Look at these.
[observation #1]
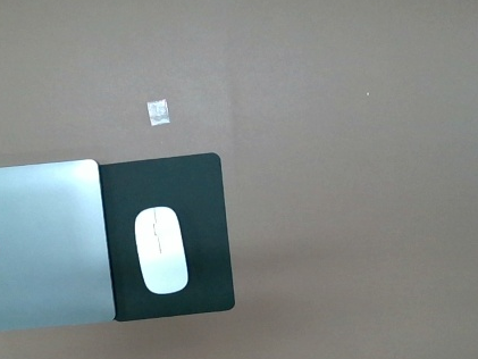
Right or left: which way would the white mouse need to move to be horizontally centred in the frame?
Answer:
right
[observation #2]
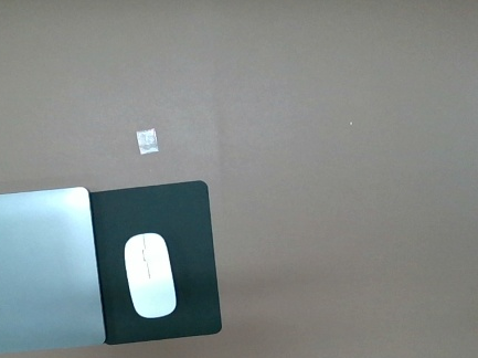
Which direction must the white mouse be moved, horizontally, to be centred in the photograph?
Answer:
right
